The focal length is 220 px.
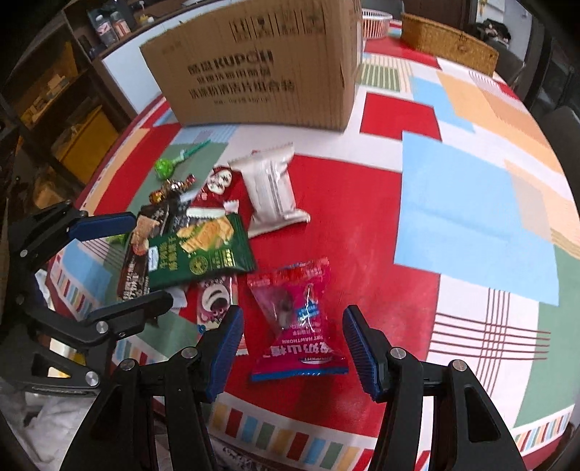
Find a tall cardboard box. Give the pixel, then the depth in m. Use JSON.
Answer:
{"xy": [268, 69], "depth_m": 0.154}

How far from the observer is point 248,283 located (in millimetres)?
151

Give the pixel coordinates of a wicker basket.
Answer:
(450, 40)

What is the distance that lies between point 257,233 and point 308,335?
8.8cm

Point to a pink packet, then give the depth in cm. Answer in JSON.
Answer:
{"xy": [216, 301], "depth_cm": 15.0}

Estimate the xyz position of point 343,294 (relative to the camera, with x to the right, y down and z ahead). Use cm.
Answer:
(3.4, 3.1, 15.0)

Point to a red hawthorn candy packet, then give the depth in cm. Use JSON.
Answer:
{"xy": [297, 319], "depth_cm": 12.0}

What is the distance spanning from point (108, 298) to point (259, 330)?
0.18m

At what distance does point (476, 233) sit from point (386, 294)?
0.11 m

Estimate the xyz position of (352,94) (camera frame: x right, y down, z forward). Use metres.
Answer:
(0.064, -0.167, 0.193)

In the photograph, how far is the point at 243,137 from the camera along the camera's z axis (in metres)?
0.23

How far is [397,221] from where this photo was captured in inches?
6.47

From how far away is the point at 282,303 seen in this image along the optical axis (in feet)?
0.44

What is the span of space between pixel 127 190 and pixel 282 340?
290 mm

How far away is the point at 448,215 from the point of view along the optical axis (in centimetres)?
15.8

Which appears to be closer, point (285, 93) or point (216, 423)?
point (216, 423)

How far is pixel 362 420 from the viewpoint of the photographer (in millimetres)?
113

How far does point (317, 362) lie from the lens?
116mm

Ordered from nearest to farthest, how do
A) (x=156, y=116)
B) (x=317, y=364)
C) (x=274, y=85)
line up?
(x=317, y=364)
(x=274, y=85)
(x=156, y=116)

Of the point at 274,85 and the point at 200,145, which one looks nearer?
the point at 274,85

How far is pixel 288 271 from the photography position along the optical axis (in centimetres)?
14.4
